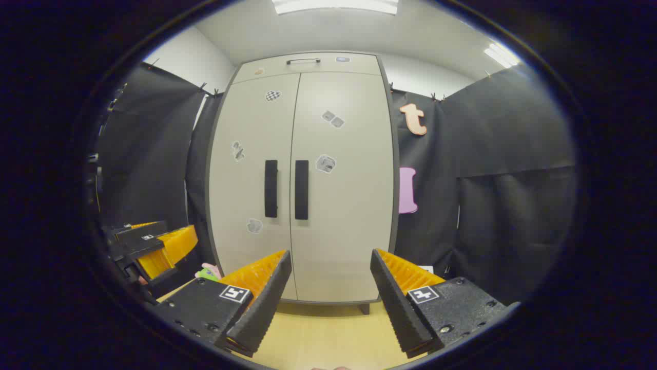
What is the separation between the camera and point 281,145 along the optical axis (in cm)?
38.4

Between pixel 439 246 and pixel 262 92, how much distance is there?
54.37 inches

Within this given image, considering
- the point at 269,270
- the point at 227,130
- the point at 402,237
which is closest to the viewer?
the point at 269,270

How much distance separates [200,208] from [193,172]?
296mm

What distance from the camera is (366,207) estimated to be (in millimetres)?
384

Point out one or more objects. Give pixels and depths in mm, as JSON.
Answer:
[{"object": "cabinet", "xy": [300, 174], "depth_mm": 358}]

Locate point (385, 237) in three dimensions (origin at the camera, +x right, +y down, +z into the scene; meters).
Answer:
(0.141, 0.140, 0.385)

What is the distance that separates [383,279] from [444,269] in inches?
53.92

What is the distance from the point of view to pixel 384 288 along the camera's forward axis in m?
0.10

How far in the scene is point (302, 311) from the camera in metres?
0.46

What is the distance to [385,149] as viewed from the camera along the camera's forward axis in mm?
381

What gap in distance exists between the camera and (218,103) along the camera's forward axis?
868 mm

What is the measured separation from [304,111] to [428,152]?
0.91 meters

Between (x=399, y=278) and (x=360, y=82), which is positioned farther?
(x=360, y=82)

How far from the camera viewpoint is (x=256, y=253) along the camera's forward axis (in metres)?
0.39

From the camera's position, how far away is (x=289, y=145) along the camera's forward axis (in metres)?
0.38

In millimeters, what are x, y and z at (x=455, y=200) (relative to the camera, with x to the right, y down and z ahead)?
(881, 93, 906)

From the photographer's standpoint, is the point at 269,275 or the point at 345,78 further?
the point at 345,78
